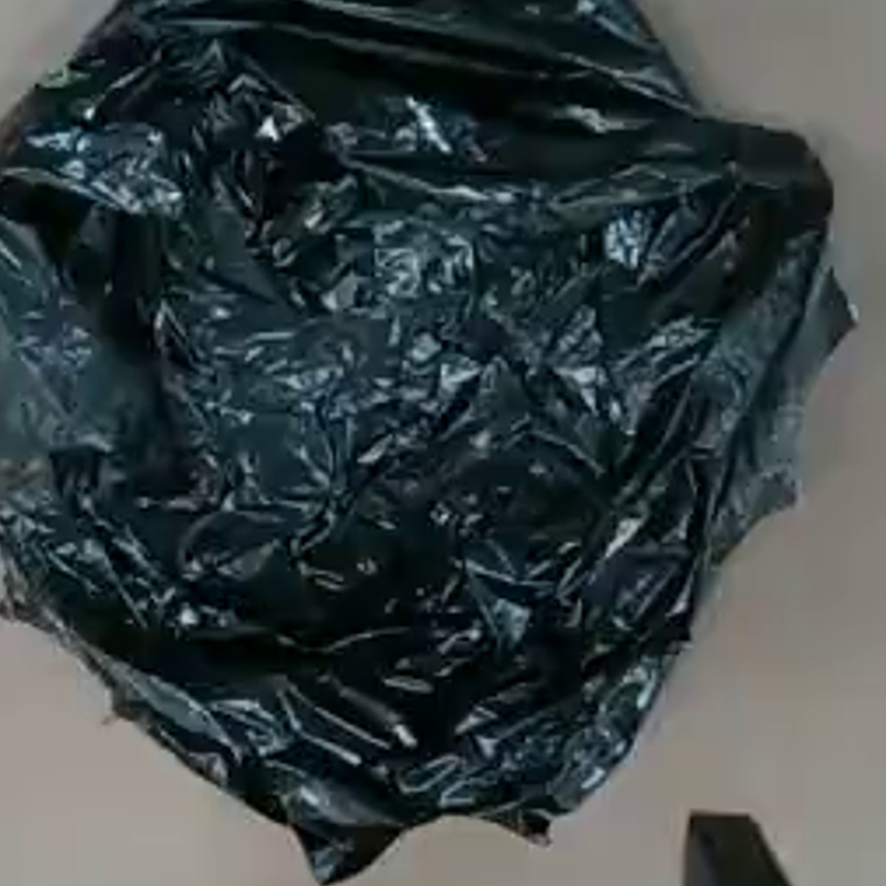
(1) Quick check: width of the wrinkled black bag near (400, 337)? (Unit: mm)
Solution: Somewhere near 322 millimeters.
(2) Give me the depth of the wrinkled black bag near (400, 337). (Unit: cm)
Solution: The camera is 54.4 centimeters from the wrinkled black bag near (400, 337).
